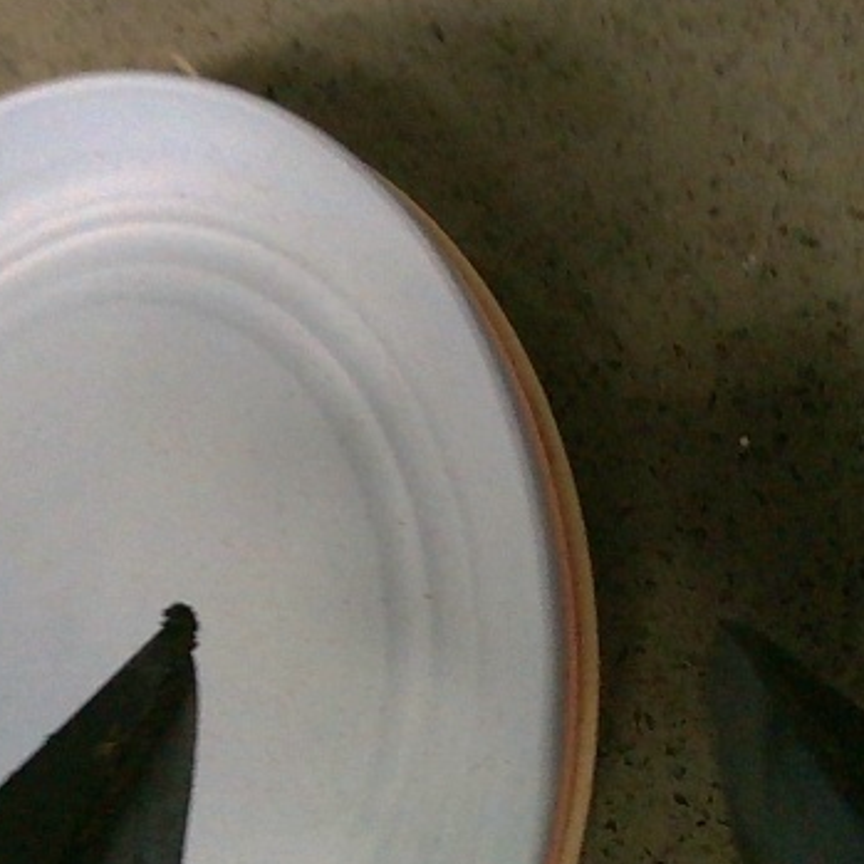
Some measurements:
Compute the lateral displacement of the blue plate near (65, 543) from the center of the fingertips. Use centimetres. left 7.1 cm
Please estimate how far the blue plate near (65, 543) lies ahead of the gripper tips along its pointing axis. Use centimetres. approx. 9.4 cm
